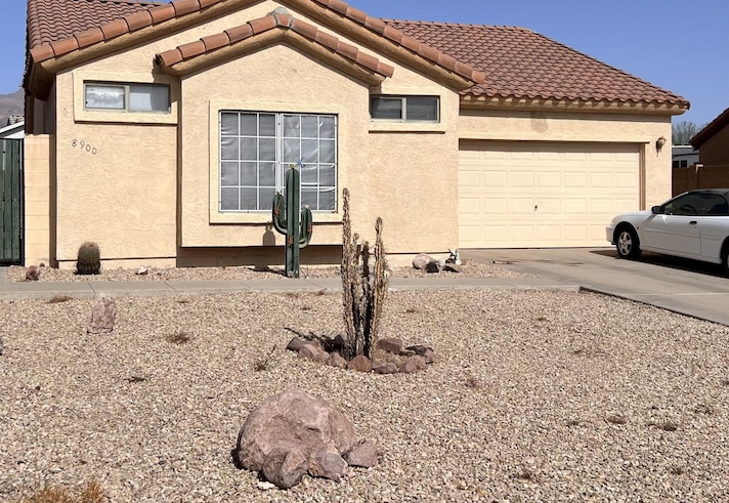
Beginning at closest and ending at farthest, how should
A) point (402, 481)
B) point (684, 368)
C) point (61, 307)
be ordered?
point (402, 481), point (684, 368), point (61, 307)

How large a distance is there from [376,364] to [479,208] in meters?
9.94

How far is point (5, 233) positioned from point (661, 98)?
12.6 m

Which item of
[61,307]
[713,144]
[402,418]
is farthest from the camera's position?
[713,144]

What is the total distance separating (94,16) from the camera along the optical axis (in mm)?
15183

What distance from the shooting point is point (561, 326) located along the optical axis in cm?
939

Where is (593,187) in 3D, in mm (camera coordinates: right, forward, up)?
(4547, 17578, 1271)

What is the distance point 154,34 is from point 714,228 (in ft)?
29.7

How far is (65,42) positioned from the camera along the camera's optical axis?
39.3 feet

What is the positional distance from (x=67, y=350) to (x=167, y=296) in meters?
2.87

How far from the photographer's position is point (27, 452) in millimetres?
4957

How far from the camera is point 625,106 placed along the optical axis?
17257 mm

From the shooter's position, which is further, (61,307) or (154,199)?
(154,199)

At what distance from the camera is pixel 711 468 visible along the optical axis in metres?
5.27

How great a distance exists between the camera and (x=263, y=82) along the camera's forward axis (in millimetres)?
12885

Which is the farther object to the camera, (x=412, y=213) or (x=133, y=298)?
(x=412, y=213)

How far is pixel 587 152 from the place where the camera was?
1747cm

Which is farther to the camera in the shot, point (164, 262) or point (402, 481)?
point (164, 262)

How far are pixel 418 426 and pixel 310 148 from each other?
7.95m

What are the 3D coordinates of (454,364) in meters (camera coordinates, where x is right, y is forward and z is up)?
(0.76, 7.51, -0.96)

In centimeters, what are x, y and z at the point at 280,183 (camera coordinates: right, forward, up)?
(-127, 1296, 101)

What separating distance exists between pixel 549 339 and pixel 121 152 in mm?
6923

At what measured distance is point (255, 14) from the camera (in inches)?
525
